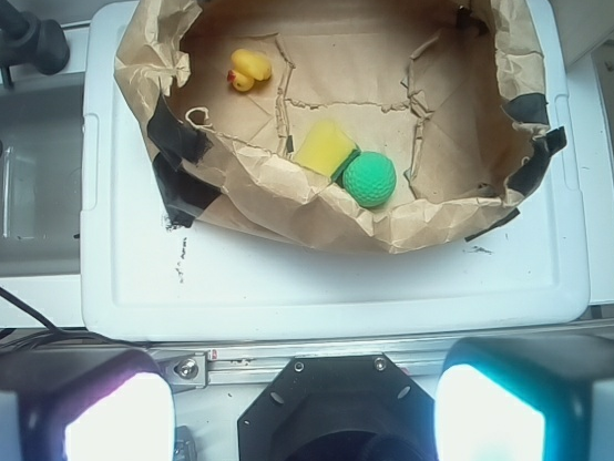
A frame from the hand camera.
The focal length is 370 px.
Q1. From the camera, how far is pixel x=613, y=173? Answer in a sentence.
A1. Pixel x=613, y=173 has a depth from the camera of 30.8 cm.

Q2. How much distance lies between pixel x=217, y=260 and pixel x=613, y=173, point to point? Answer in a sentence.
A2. Going straight from pixel x=217, y=260 to pixel x=613, y=173 covers 34.8 cm.

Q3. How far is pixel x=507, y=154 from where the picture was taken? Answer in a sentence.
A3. The range from the camera to pixel x=507, y=154 is 28.2 cm.

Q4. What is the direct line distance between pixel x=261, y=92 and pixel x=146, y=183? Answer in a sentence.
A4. A straight line from pixel x=261, y=92 to pixel x=146, y=183 would be 12.1 cm long.

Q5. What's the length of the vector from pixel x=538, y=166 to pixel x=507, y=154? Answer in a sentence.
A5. Between pixel x=538, y=166 and pixel x=507, y=154, the distance is 11.6 cm.

